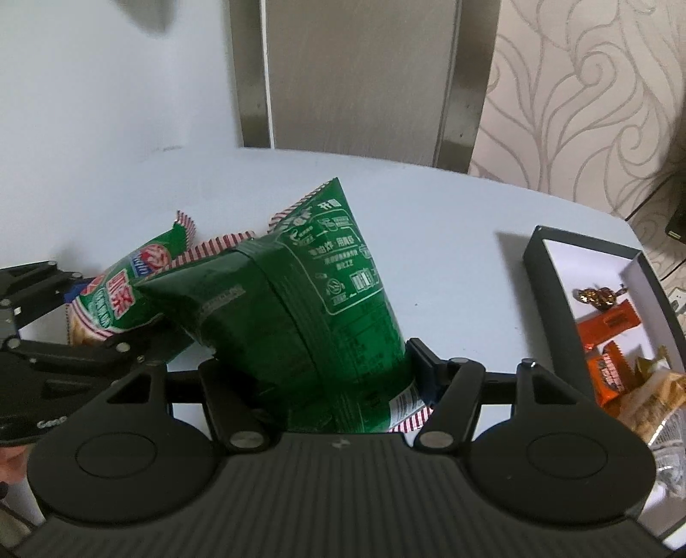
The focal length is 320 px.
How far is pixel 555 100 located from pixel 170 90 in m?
0.68

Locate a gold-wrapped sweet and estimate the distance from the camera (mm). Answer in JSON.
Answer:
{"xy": [598, 296], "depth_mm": 230}

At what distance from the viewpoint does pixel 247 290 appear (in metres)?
0.09

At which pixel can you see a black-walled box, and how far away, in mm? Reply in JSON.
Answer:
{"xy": [553, 292], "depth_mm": 216}

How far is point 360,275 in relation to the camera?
0.10 meters

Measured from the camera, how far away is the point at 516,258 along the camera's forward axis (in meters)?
0.27

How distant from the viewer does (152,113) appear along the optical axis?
1.511 feet

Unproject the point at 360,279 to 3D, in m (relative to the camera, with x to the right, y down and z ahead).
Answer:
(0.005, 0.003, 0.097)

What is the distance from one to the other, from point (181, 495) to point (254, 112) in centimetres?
51.9

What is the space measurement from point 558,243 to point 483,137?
27.9cm

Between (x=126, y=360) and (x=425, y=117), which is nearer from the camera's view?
(x=126, y=360)

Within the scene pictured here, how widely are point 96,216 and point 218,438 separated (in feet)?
1.24

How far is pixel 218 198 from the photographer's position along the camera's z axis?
12.58 inches

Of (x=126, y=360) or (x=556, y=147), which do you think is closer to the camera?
(x=126, y=360)

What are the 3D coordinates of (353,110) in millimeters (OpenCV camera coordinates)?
(16, -235, 429)

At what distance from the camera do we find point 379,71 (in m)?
0.38

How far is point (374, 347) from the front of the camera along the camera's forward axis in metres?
0.10

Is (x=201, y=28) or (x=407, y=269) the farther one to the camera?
(x=201, y=28)

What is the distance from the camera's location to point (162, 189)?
333 mm
